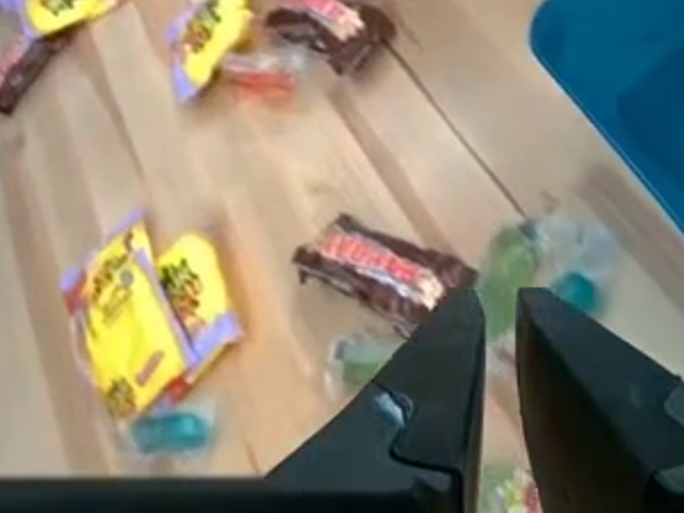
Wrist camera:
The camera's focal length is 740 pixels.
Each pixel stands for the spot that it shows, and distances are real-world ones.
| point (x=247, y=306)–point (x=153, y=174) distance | 13.5 cm |
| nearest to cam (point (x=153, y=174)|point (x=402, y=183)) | point (x=402, y=183) |
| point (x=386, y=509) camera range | 3.5 cm |
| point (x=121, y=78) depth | 55.0 cm |
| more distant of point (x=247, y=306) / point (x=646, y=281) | point (x=247, y=306) |
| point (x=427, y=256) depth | 33.5 cm |
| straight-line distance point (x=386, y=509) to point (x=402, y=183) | 33.5 cm |
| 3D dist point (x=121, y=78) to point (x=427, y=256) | 31.7 cm |
